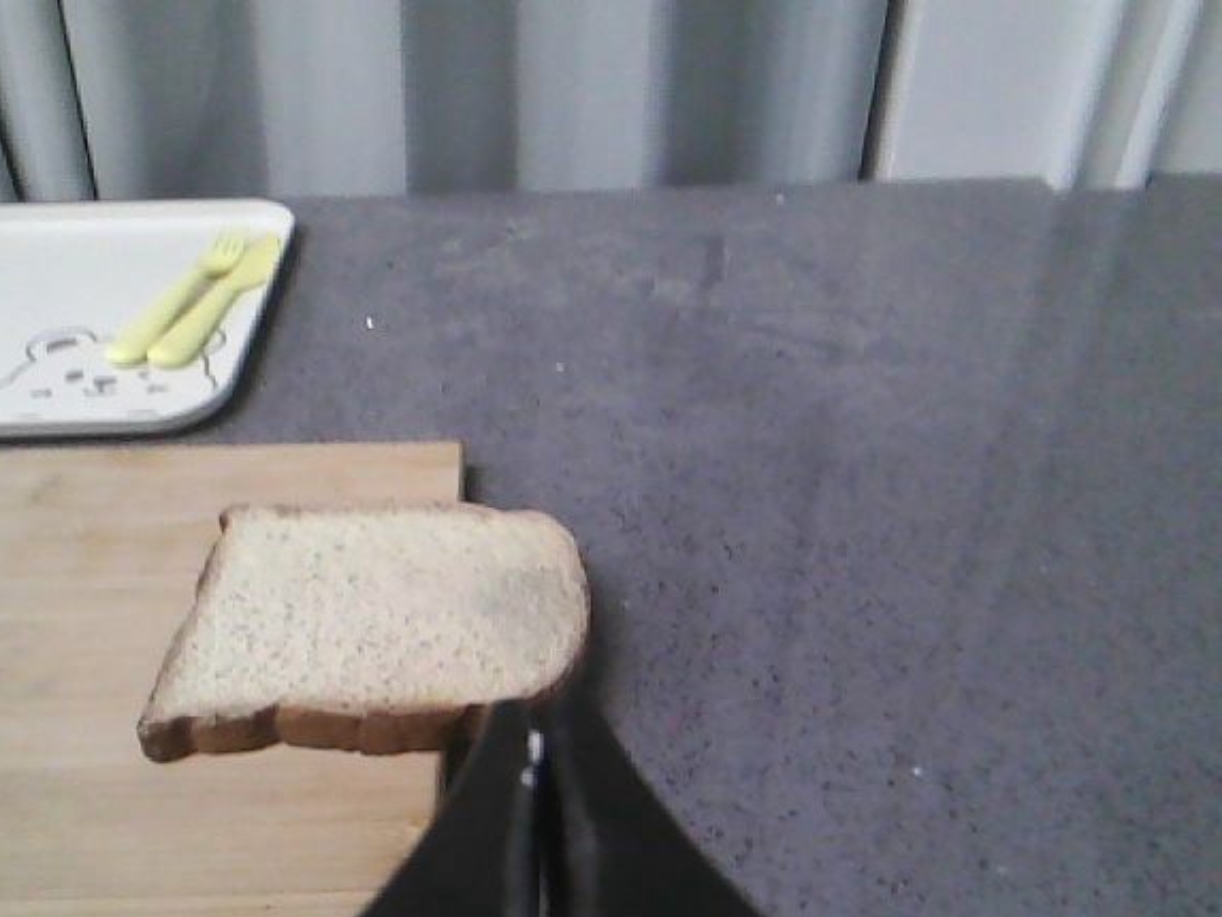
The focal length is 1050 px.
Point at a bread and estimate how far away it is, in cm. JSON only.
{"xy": [365, 630], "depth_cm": 35.0}
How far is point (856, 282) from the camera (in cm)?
61.2
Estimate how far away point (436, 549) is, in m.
0.382
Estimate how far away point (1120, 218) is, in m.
0.679
